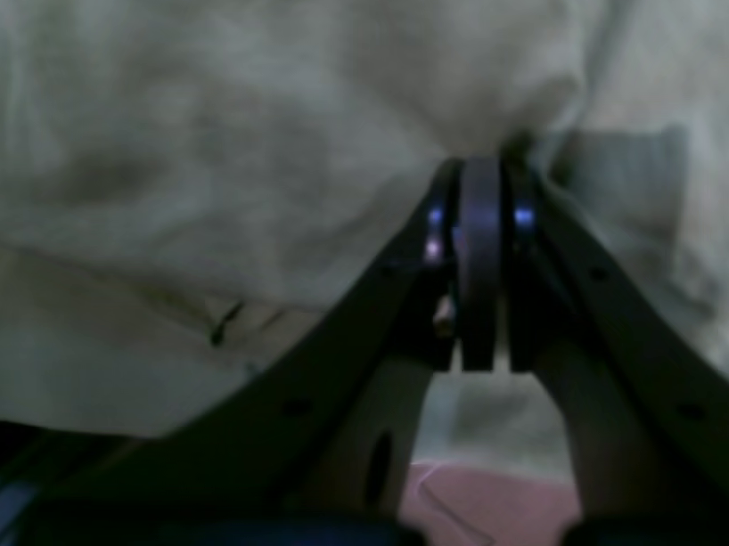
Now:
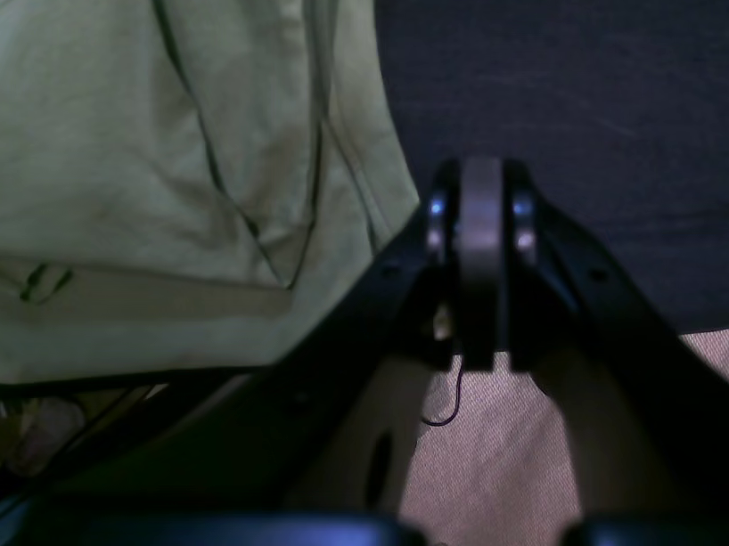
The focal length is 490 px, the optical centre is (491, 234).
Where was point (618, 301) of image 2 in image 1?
on the gripper
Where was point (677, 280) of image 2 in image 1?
out of view
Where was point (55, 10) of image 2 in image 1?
out of view
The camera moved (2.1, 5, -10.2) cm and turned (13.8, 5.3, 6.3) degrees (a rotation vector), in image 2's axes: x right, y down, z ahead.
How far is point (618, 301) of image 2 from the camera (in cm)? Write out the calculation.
Match in image 1: it moves with the camera, so can't triangulate
Depth ~ 7.5 cm
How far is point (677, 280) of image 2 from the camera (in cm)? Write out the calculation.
Match in image 1: out of view, so can't triangulate
Depth ~ 22.8 cm
